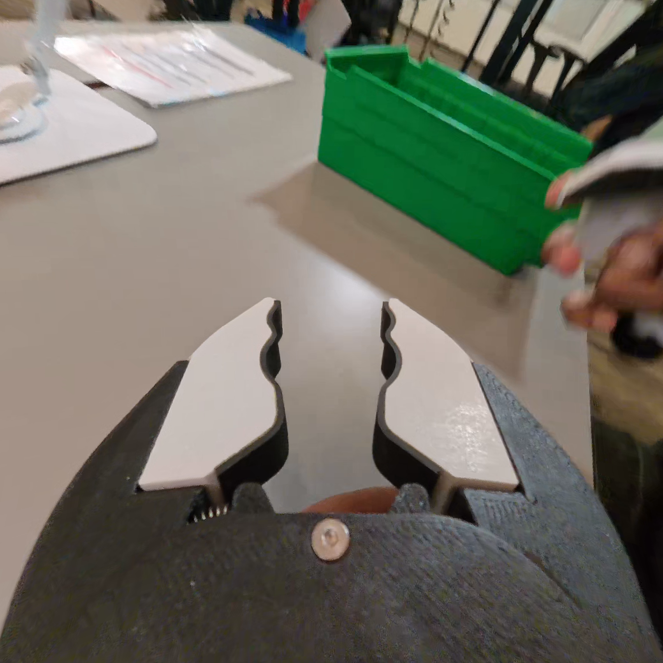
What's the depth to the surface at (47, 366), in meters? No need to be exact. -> about 0.17 meters
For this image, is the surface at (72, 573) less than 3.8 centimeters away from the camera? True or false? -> false
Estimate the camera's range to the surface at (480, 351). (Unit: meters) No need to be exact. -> about 0.26 meters
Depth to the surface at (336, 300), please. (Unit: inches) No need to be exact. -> about 10 inches
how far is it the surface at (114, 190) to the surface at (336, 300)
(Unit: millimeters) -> about 205 millimeters
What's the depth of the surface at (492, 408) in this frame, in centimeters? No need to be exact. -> about 8 centimeters
